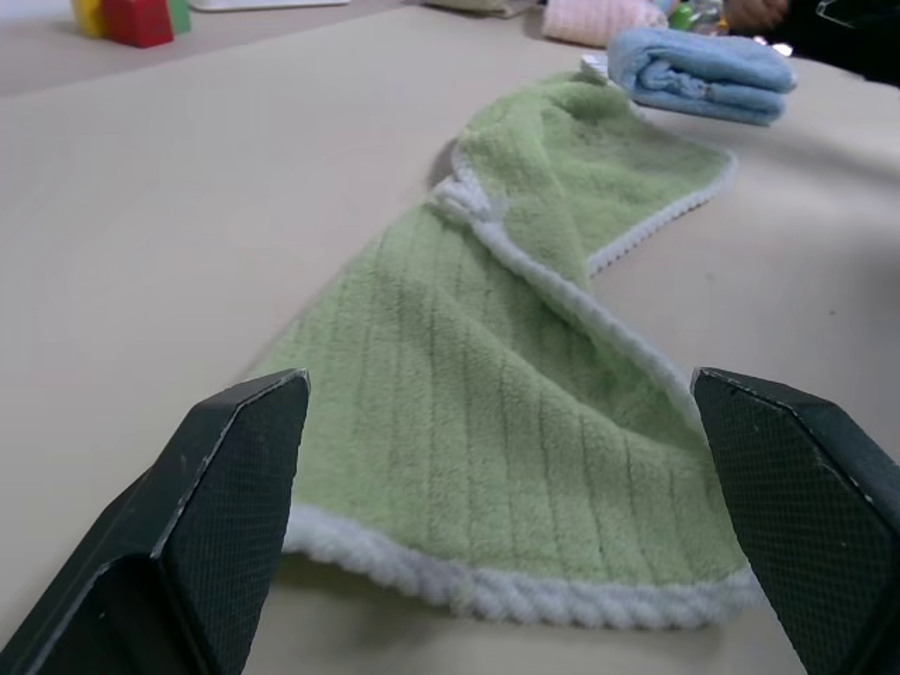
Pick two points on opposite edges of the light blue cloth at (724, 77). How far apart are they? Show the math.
True span ≈ 16.9 cm
Edge pixels: (607, 60), (795, 88)
Apparent span = √((795 − 607)² + (88 − 60)²) = 190 px
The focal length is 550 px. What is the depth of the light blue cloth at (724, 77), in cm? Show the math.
Distance = focal length × true span ÷ apparent span = 550 × 16.9 ÷ 190 = 48.9 cm
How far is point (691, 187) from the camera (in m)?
0.344
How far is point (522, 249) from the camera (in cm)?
23.9
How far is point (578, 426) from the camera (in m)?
0.168
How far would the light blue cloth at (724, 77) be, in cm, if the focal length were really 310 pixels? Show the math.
Distance = focal length × true span ÷ apparent span = 310 × 16.9 ÷ 190 = 27.6 cm
